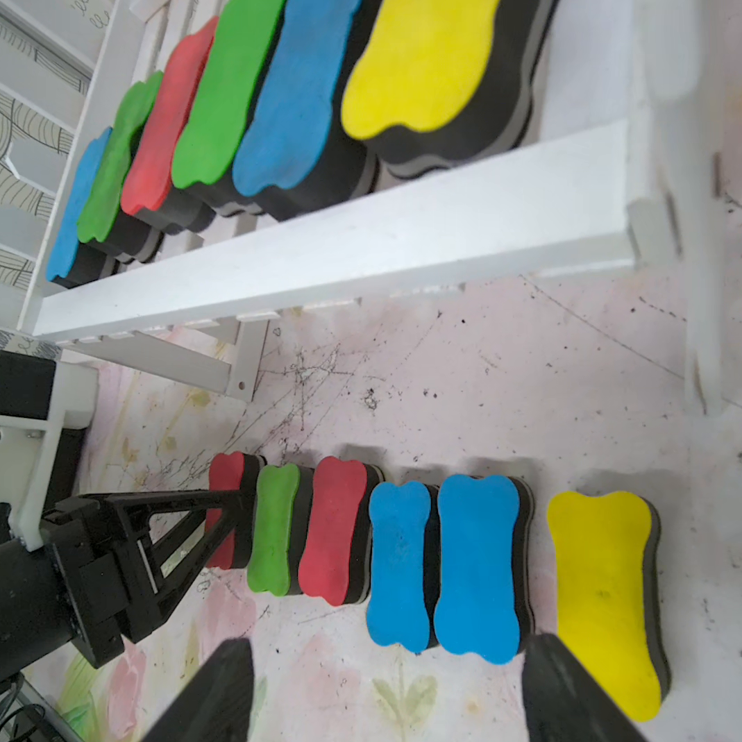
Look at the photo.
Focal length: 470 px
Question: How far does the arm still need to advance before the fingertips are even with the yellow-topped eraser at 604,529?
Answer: 0.073 metres

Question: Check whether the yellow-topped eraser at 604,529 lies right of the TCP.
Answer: yes

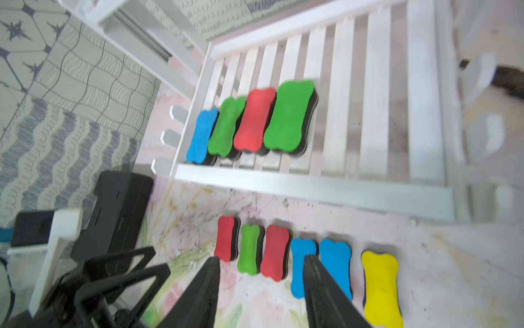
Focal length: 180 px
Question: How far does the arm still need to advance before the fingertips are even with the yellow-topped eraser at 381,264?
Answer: 0.080 metres

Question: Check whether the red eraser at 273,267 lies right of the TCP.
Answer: yes

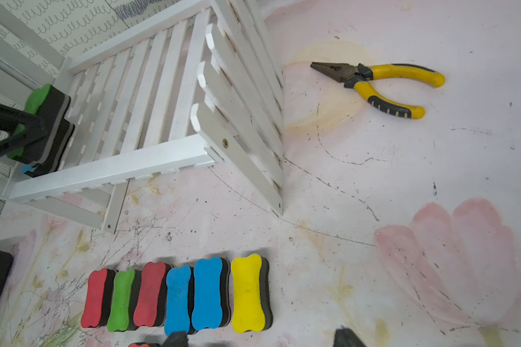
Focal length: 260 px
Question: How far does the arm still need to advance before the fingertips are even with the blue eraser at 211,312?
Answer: 0.131 metres

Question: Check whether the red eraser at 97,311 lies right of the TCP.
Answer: no

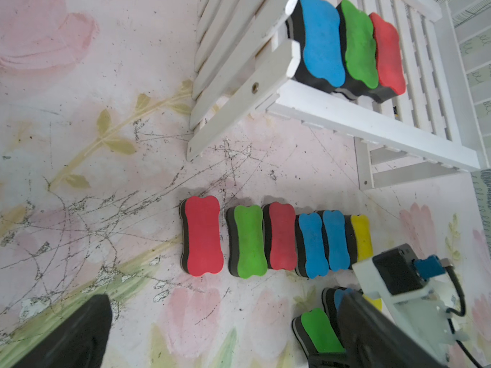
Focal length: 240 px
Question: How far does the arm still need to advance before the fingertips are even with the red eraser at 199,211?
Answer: 0.136 metres

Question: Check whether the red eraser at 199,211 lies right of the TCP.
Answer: no

